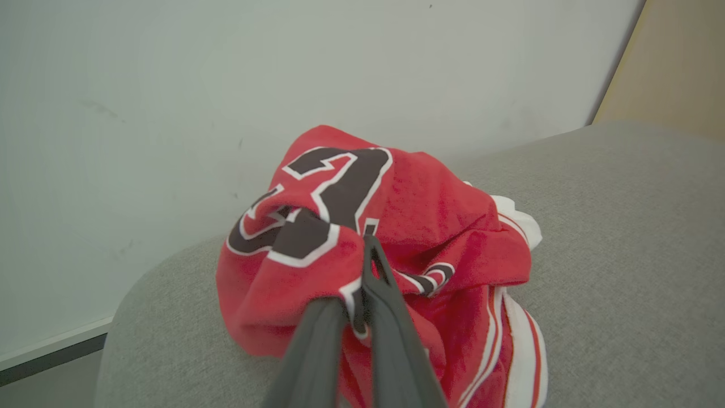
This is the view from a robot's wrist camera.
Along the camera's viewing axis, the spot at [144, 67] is 340 millimetres out.
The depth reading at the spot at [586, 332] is 154 millimetres.
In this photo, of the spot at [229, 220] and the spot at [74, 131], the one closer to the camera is the spot at [74, 131].
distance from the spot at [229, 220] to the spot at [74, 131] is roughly 244 millimetres
